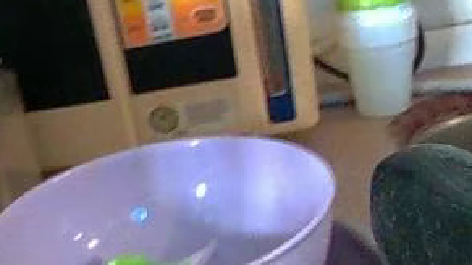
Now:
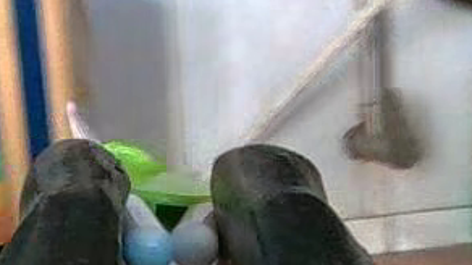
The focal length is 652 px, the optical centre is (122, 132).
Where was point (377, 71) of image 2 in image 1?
out of view
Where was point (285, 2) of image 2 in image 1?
out of view
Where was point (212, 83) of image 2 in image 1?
out of view
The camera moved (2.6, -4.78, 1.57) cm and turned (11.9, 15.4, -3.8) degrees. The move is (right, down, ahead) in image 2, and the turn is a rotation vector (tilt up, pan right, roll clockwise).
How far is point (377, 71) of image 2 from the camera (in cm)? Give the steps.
Match in image 1: out of view, so can't triangulate
Depth by eye ≈ 57.5 cm
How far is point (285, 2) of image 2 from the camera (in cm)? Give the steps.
Match in image 1: out of view, so can't triangulate
Depth by eye ≈ 58.9 cm
